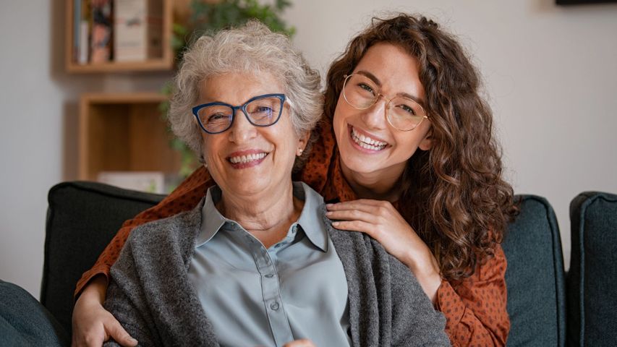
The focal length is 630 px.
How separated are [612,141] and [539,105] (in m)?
0.33

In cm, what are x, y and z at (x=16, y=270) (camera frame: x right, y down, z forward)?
(-165, 55, 358)

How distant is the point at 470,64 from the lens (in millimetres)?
1745

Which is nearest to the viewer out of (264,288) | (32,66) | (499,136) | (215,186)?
(264,288)

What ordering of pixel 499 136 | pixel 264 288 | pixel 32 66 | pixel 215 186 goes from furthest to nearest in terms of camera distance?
1. pixel 32 66
2. pixel 499 136
3. pixel 215 186
4. pixel 264 288

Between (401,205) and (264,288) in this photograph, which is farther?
(401,205)

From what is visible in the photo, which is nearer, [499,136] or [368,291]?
[368,291]

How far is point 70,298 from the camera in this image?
1.84 metres

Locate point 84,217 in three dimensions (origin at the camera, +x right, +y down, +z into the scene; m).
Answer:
(-0.67, 0.13, 1.90)

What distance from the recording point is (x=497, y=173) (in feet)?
5.82

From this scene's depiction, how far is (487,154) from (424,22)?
1.32 ft

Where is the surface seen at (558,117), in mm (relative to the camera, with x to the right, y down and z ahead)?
(1070, -240, 2705)

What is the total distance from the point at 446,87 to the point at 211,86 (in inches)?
23.9

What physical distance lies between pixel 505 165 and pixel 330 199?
121 cm

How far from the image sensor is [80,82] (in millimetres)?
3713

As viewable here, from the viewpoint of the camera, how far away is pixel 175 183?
3.40 m

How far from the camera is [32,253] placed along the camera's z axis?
11.9 ft

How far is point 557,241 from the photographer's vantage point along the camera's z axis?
71.7 inches

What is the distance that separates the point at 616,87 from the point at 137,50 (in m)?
2.31

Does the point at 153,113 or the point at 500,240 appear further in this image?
the point at 153,113

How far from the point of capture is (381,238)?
156 centimetres

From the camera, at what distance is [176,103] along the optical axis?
1.67 meters

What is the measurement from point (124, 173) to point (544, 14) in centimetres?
228
